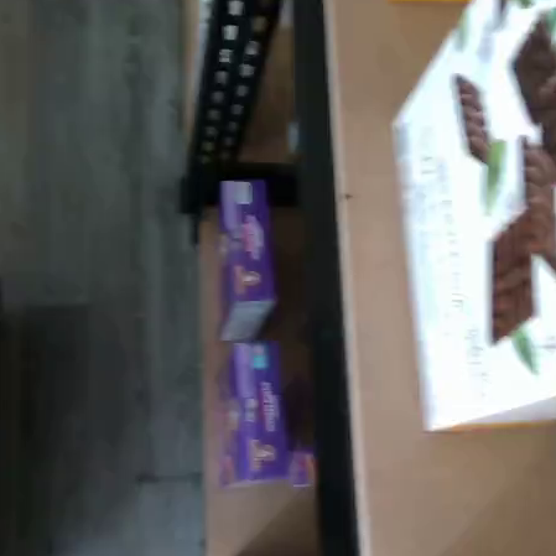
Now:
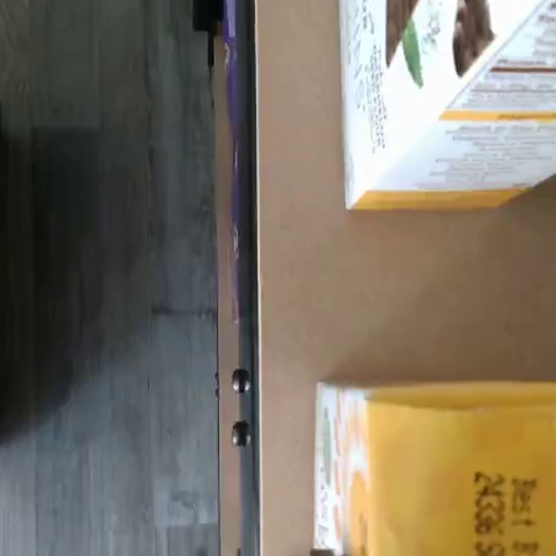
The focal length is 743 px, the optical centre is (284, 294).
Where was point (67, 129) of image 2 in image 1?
[57, 305]
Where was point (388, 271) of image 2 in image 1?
[466, 484]
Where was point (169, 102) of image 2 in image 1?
[154, 278]
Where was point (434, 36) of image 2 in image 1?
[552, 348]
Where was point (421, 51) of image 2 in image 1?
[537, 353]
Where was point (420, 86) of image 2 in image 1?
[535, 374]
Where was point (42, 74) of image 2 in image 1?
[34, 255]
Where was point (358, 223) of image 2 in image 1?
[436, 441]
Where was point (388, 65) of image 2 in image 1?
[491, 345]
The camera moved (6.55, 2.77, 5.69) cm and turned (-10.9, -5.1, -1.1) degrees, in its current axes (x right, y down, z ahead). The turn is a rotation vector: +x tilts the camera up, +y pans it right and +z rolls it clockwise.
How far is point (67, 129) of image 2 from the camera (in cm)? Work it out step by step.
Match in image 1: (57, 305)
Lens distortion: small
Without the rotation = (57, 305) rotated by (10.9, 5.1, 1.1) degrees = (126, 160)
Parallax in x = 126 − 67 = 59 px
Pixels from centre = 126 − 284 = -158 px
Depth = (focal length × move right − pixels from centre × move ahead) ÷ parallax = (743 × 6.55 − (-158) × 5.69) ÷ 59 = (4866.65 − (-899.02)) ÷ 59 = 5765.67 ÷ 59 = 97.7 cm
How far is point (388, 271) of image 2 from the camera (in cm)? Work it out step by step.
Match in image 1: (466, 484)
Lens distortion: small
Without the rotation = (466, 484) rotated by (10.9, 5.1, 1.1) degrees = (529, 346)
Parallax in x = 529 − 388 = 141 px
Pixels from centre = 529 − 284 = 245 px
Depth = (focal length × move right − pixels from centre × move ahead) ÷ parallax = (743 × 6.55 − 245 × 5.69) ÷ 141 = (4866.65 − 1394.05) ÷ 141 = 3472.6 ÷ 141 = 24.6 cm
